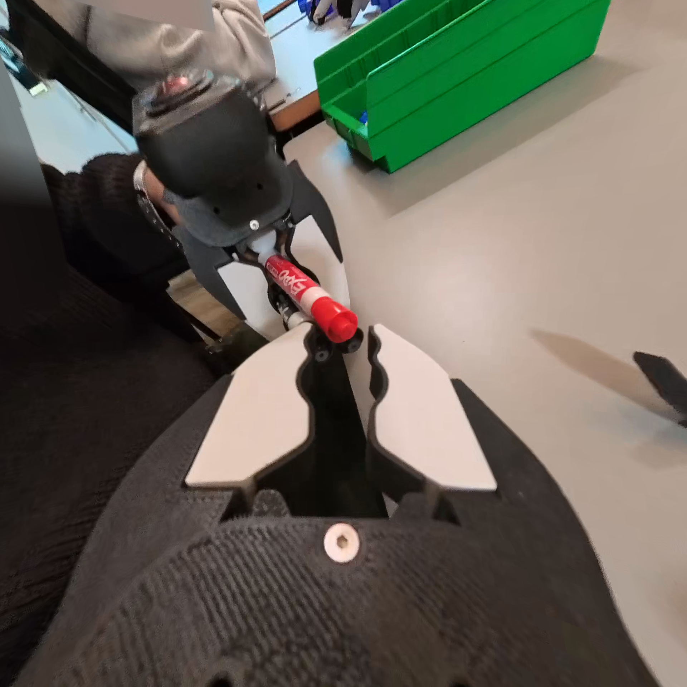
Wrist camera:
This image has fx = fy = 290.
Question: As seen in the photo, which lies farther from the camera: the surface at column 271, row 458 or the surface at column 248, row 235?
Answer: The surface at column 248, row 235.

Question: As seen in the photo, which lies farther from the camera: the surface at column 590, row 481 or the surface at column 468, row 544?
Answer: The surface at column 590, row 481.

Question: As seen in the photo, which lies farther from the camera: the surface at column 315, row 363 or the surface at column 246, row 310?
Answer: The surface at column 315, row 363.

Question: What's the camera's distance to the surface at column 625, row 113?
Answer: 26.4 cm.

